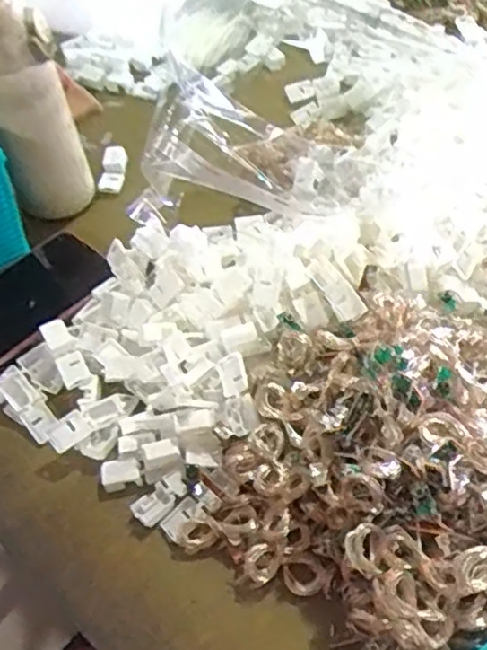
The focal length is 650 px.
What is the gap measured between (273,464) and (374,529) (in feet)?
0.276

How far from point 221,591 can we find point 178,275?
23.1 centimetres

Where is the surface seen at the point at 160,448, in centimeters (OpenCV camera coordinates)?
(-5.5, 8.4, 44.0)

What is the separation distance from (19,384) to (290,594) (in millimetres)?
245

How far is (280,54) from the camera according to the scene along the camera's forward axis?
28.53 inches

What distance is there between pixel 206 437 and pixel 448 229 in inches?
9.31

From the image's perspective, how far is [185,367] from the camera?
0.471 meters

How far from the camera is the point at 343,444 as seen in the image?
1.271ft

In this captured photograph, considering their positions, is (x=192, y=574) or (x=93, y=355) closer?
(x=192, y=574)

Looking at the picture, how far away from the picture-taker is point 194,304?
487 mm

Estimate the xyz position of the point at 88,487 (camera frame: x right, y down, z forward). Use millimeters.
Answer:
(-106, 113, 448)

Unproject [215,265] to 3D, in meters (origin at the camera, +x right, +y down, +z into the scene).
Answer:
(-0.020, -0.043, 0.510)

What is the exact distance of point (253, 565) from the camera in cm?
38.9

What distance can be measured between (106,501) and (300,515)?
0.134m

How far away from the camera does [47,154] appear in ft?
1.849

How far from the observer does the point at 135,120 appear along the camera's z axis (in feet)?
2.398

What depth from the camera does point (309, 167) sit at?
1.803ft

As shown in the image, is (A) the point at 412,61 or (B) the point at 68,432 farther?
(A) the point at 412,61

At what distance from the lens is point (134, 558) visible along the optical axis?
1.367 ft

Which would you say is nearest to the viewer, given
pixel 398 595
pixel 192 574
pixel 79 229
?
pixel 398 595

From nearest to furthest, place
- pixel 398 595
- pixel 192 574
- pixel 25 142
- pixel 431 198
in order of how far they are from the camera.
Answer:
pixel 398 595, pixel 192 574, pixel 431 198, pixel 25 142

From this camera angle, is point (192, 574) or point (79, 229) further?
point (79, 229)
